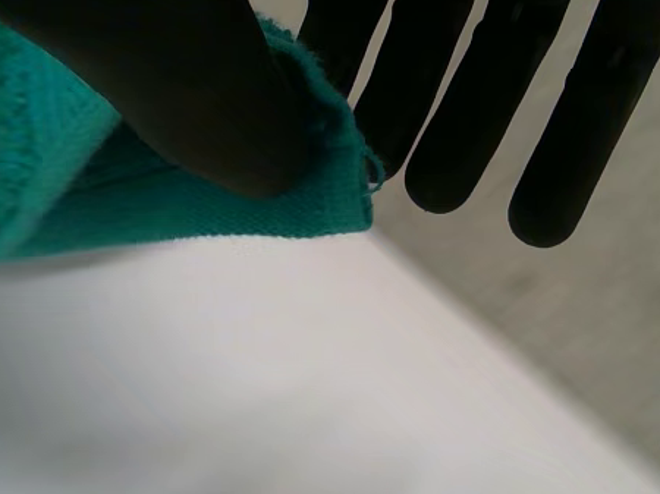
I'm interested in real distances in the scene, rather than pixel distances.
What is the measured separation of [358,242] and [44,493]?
0.474m

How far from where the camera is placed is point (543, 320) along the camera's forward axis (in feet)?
2.094

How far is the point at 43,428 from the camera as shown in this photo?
271 mm

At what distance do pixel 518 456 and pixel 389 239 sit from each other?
1.039ft

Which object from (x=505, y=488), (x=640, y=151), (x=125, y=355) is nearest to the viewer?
(x=125, y=355)

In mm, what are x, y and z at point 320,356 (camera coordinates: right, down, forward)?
(-7, 82, 439)

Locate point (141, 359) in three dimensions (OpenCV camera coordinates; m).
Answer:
(-0.107, 0.064, 0.338)

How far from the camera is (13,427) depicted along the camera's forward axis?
26.5 cm

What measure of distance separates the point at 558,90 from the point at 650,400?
0.345m

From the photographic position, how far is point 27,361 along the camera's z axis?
0.972ft

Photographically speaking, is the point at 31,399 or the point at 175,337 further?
the point at 175,337

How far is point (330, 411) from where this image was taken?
0.393 m

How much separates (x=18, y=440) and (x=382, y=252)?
19.33 inches

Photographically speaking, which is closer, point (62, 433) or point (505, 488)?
point (62, 433)

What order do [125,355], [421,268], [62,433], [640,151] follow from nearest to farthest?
[62,433]
[125,355]
[640,151]
[421,268]

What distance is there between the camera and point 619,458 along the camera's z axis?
599 mm

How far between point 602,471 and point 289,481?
1.220 feet

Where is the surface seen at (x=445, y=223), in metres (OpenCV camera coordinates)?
(0.138, -0.028, 0.684)

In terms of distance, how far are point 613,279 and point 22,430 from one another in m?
0.550

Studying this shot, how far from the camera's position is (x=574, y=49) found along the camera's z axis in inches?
23.28

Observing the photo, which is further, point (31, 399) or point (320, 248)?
point (320, 248)

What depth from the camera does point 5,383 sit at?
0.280 meters

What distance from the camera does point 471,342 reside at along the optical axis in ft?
2.070
